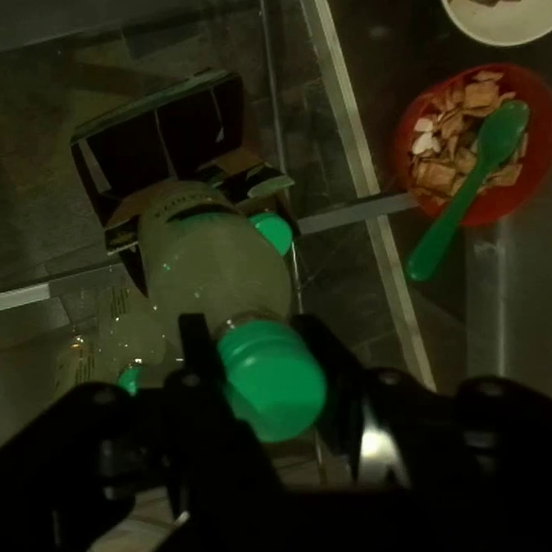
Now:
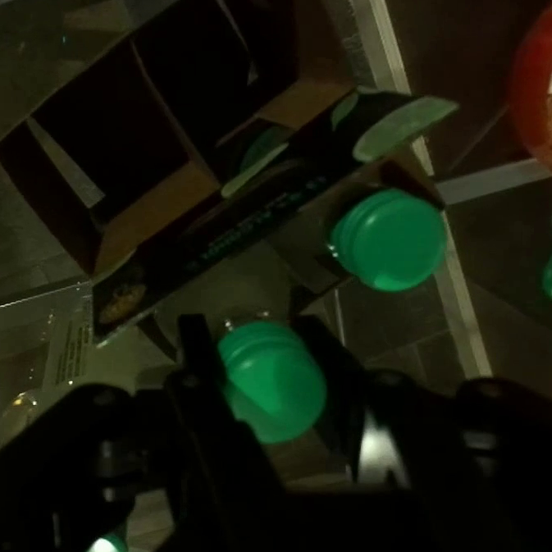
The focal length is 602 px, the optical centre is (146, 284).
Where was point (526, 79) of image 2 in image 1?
[401, 143]
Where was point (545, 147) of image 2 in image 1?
[414, 185]
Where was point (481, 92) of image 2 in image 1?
[379, 147]
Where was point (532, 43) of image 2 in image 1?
[404, 122]
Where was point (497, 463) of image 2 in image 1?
on the gripper
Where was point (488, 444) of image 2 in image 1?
on the gripper
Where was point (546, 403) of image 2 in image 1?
on the gripper
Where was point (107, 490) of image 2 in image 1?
on the gripper
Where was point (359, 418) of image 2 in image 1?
on the gripper
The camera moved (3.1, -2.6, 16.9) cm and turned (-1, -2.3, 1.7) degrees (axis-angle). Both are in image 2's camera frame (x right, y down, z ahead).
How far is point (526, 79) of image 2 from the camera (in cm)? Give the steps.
Match in image 1: (401, 143)
Lens distortion: small
With the camera's turn undone = (401, 143) rotated by (1, 2.3, -1.7) degrees = (427, 121)
Parallax in x = 427 - 526 = -99 px
Pixels from centre = 427 - 146 = 281 px
Depth = (focal length · move right - pixels from centre · move ahead) / parallax = (602 · 3.1 - 281 · 16.9) / (-99) = (1866.2 - 4748.9) / (-99) = -2882.7 / (-99) = 29.1 cm
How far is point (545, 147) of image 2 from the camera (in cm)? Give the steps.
Match in image 1: (414, 185)
Lens distortion: small
With the camera's turn undone = (414, 185) rotated by (1, 2.3, -1.7) degrees = (441, 164)
Parallax in x = 441 - 545 = -104 px
Pixels from centre = 441 - 146 = 295 px
Depth = (focal length · move right - pixels from centre · move ahead) / parallax = (602 · 3.1 - 295 · 16.9) / (-104) = (1866.2 - 4985.5) / (-104) = -3119.3 / (-104) = 30.0 cm
